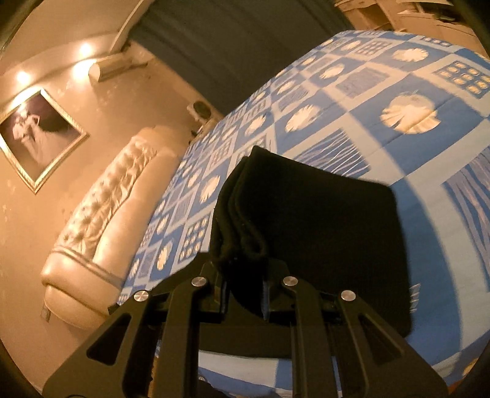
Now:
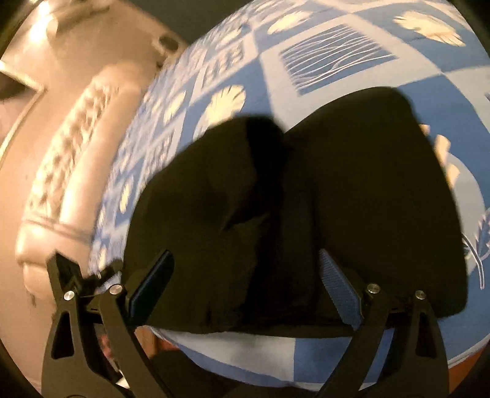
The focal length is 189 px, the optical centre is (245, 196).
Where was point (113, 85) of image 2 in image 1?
[152, 148]
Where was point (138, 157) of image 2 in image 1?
[176, 225]
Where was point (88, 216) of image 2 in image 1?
[121, 264]
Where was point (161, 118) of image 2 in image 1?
[198, 195]
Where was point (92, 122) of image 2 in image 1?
[131, 180]
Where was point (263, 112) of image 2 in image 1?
hidden
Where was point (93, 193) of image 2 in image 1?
[128, 245]
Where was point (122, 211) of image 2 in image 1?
[159, 269]
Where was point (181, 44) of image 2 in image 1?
[214, 115]
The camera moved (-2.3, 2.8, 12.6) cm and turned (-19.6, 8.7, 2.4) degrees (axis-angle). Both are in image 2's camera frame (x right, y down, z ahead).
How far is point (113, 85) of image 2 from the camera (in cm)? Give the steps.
In image 1: (152, 148)
Lens distortion: too large to triangulate
Depth ≈ 109.7 cm
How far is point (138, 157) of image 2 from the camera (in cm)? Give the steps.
In image 1: (176, 225)
Lens distortion: too large to triangulate
Depth ≈ 59.5 cm
